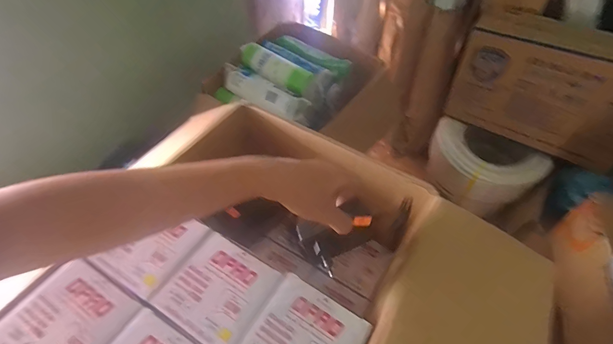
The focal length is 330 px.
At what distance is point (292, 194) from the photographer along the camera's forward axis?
0.36 meters

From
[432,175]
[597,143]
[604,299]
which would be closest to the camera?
[604,299]

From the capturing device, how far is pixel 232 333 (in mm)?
334

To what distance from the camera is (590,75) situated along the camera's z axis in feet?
3.82

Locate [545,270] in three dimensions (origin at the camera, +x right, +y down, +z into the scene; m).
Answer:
(0.282, 0.116, 0.395)

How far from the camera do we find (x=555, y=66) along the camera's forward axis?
48.66 inches

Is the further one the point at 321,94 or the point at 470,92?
the point at 470,92

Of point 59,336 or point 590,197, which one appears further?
point 590,197

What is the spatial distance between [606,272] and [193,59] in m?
1.41

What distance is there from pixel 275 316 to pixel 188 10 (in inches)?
38.63

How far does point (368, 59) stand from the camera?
1.07m

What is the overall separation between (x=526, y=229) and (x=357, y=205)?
1125mm

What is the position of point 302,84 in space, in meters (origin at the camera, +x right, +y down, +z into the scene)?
(-0.011, -0.270, 1.036)

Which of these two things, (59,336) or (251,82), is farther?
(251,82)

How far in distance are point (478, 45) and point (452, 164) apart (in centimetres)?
51.4

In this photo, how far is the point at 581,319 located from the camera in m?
0.91

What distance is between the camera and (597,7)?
1.31 metres

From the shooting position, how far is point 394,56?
1.75m

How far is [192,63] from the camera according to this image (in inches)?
48.48

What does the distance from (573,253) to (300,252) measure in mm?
914

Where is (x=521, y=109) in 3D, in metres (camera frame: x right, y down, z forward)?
(0.865, -0.250, 1.345)

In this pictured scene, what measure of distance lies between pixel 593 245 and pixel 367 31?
1778mm

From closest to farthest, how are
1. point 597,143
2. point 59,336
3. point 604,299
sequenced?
point 59,336 < point 604,299 < point 597,143
